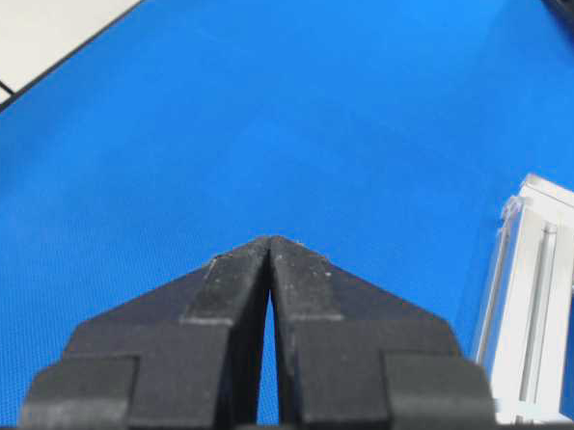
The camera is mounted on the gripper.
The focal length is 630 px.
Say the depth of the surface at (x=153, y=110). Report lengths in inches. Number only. 13
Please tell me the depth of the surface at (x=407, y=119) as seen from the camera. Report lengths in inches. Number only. 15
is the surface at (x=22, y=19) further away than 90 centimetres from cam no
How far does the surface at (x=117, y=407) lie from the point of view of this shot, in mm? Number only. 76
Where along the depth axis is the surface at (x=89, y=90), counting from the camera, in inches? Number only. 13
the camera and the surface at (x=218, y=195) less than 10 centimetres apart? no
